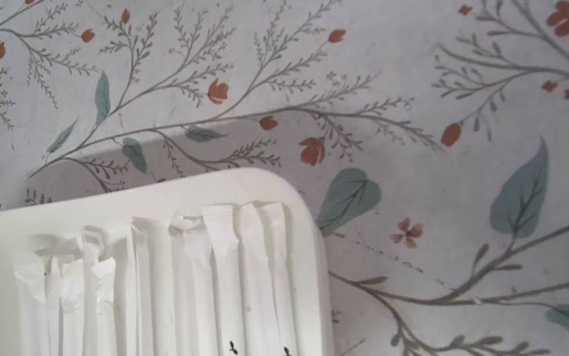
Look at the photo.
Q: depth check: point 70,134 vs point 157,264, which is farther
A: point 70,134
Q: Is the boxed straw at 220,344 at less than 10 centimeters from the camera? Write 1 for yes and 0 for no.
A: 0
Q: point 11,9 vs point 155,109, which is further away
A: point 11,9
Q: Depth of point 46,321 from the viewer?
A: 20.8 centimeters
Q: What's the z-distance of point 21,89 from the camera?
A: 25.6 centimeters
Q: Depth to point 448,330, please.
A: 16.2 centimeters
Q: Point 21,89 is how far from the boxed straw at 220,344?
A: 19.9 centimeters
